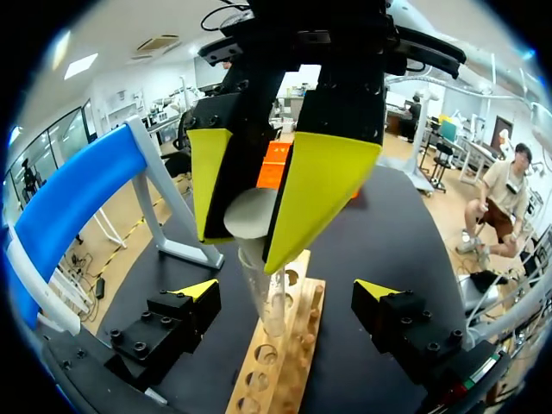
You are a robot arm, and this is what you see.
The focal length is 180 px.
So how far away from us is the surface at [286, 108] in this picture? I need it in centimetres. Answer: 341.2
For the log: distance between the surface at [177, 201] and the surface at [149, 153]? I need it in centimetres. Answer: 7.8
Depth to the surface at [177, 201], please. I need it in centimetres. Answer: 22.1
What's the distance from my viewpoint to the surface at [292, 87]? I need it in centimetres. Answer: 326.3
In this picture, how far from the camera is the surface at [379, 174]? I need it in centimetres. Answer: 55.4
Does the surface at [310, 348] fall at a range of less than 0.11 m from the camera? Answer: No
